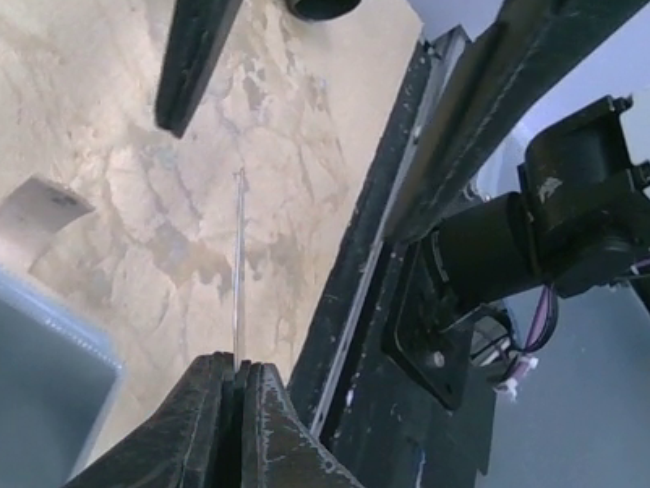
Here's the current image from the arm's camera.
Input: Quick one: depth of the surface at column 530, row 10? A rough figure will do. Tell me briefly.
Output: Depth: 14 cm.
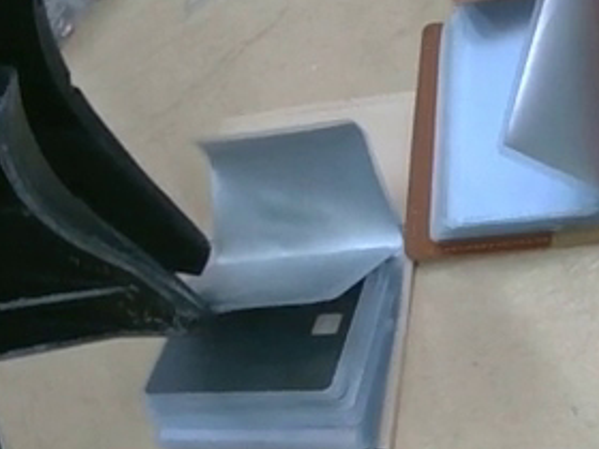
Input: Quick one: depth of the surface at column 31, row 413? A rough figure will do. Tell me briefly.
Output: Depth: 45 cm.
